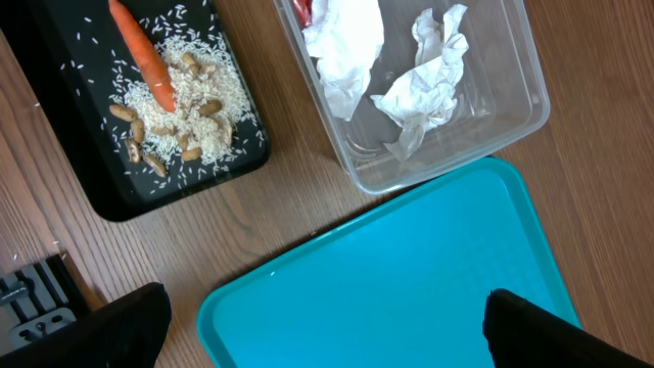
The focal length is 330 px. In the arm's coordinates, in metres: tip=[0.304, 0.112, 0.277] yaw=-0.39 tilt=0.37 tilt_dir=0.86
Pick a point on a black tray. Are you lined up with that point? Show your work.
Black tray: at (42, 24)
Where the gripper would land: (298, 188)
Offset right in the picture: about -0.255 m
Offset up in the picture: about 0.165 m
Picture right, in the arm's axes = (cos(yaw), sin(yaw)) = (cos(-0.39), sin(-0.39)) = (0.925, -0.380)
Picture up, in the arm's axes = (-sin(yaw), cos(yaw)) = (0.380, 0.925)
Move = offset right * picture right + offset up * picture up = -0.255 * (0.925, -0.380) + 0.165 * (0.380, 0.925) = (-0.173, 0.250) m
New position = tip + move = (0.304, 0.112) + (-0.173, 0.250) = (0.131, 0.362) m
Distance to move = sqrt((-0.173)^2 + 0.250^2) = 0.304 m
Lined up (within 0.02 m)? 0.304 >= 0.02, so no
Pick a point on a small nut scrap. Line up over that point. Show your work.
Small nut scrap: at (150, 159)
Where the gripper would land: (298, 188)
Offset right in the picture: about -0.156 m
Offset up in the picture: about 0.031 m
Picture right, in the arm's axes = (cos(yaw), sin(yaw)) = (cos(-0.39), sin(-0.39)) = (0.925, -0.380)
Picture up, in the arm's axes = (-sin(yaw), cos(yaw)) = (0.380, 0.925)
Move = offset right * picture right + offset up * picture up = -0.156 * (0.925, -0.380) + 0.031 * (0.380, 0.925) = (-0.133, 0.088) m
New position = tip + move = (0.304, 0.112) + (-0.133, 0.088) = (0.171, 0.200) m
Distance to move = sqrt((-0.133)^2 + 0.088^2) = 0.159 m
Lined up before moving (within 0.02 m)? 0.159 >= 0.02, so no
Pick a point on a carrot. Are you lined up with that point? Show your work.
Carrot: at (153, 67)
Where the gripper would land: (298, 188)
Offset right in the picture: about -0.141 m
Offset up in the picture: about 0.120 m
Picture right, in the arm's axes = (cos(yaw), sin(yaw)) = (cos(-0.39), sin(-0.39)) = (0.925, -0.380)
Picture up, in the arm's axes = (-sin(yaw), cos(yaw)) = (0.380, 0.925)
Move = offset right * picture right + offset up * picture up = -0.141 * (0.925, -0.380) + 0.120 * (0.380, 0.925) = (-0.085, 0.165) m
New position = tip + move = (0.304, 0.112) + (-0.085, 0.165) = (0.219, 0.277) m
Distance to move = sqrt((-0.085)^2 + 0.165^2) = 0.186 m
Lined up (within 0.02 m)? 0.186 >= 0.02, so no
